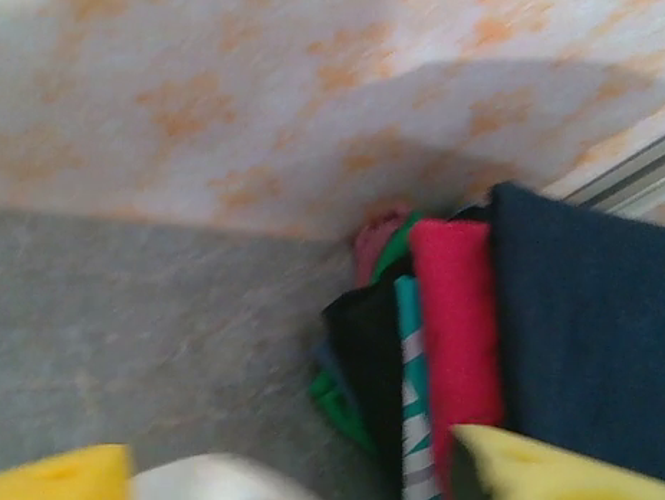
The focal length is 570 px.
- the depth at the surface at (510, 157)?
- The surface at (510, 157) sits about 47.3 cm away.
- Can you measure the surface at (121, 359) to the surface at (510, 157)?
- Straight line: 33.8 cm.
- Does the surface at (519, 191) lie beyond 76 cm of the camera?
- no
- Where along the depth axis is the surface at (570, 240), counting from the camera?
- Looks like 30.3 cm.
